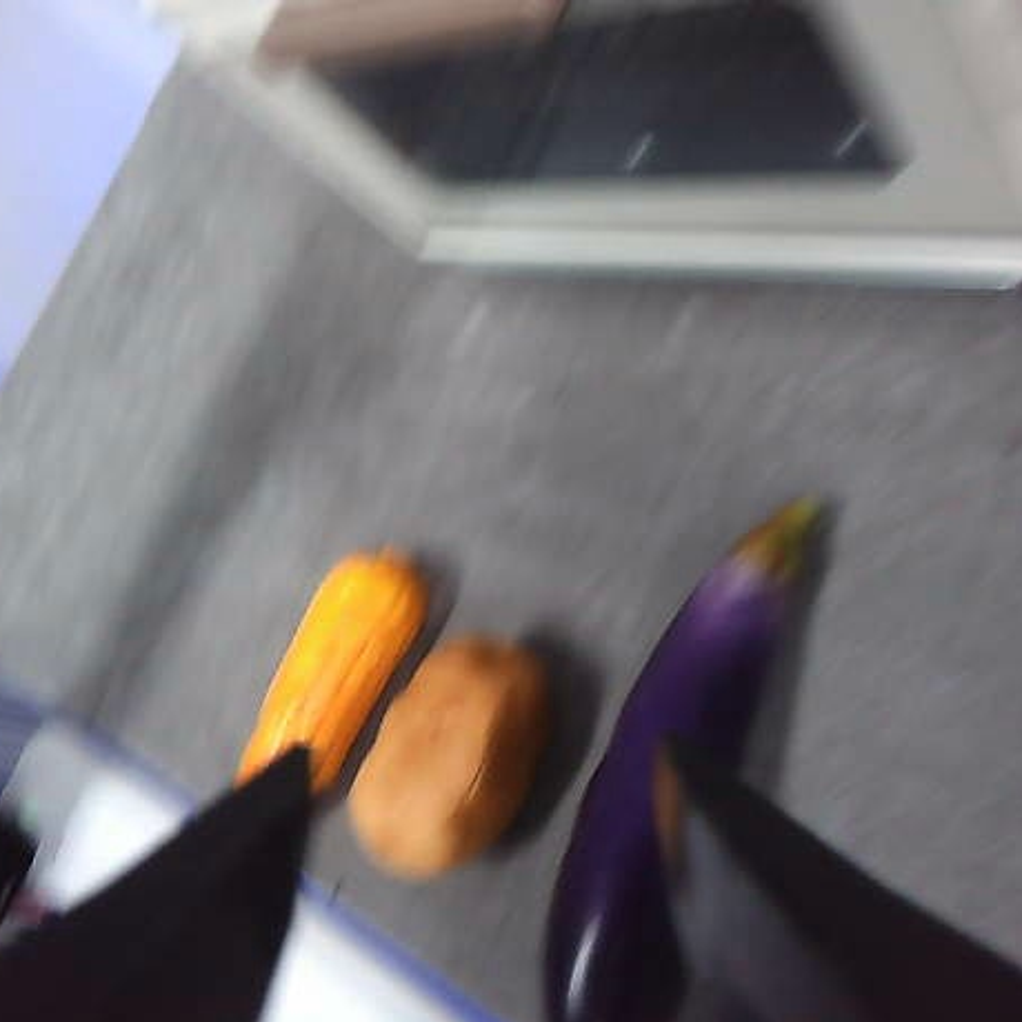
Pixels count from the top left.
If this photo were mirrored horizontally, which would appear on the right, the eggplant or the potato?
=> The potato.
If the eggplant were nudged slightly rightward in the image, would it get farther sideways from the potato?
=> Yes.
